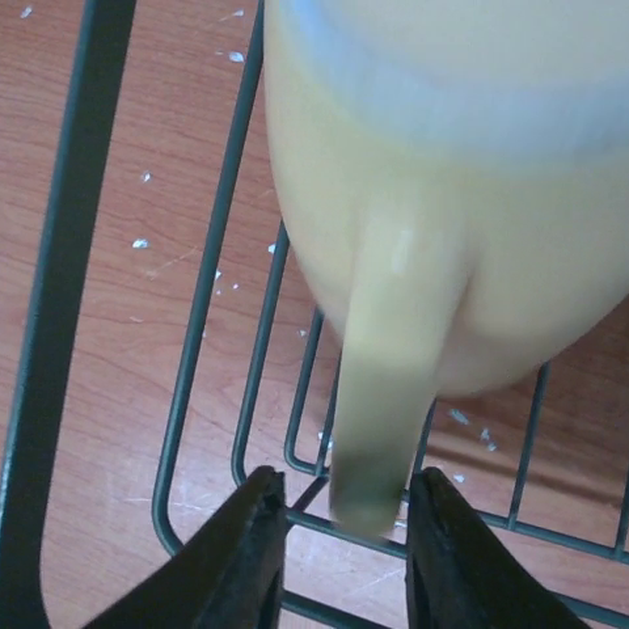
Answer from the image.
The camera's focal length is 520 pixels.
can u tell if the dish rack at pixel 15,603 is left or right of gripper Left
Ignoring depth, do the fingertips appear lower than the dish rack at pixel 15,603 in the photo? No
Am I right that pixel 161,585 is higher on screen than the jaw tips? No
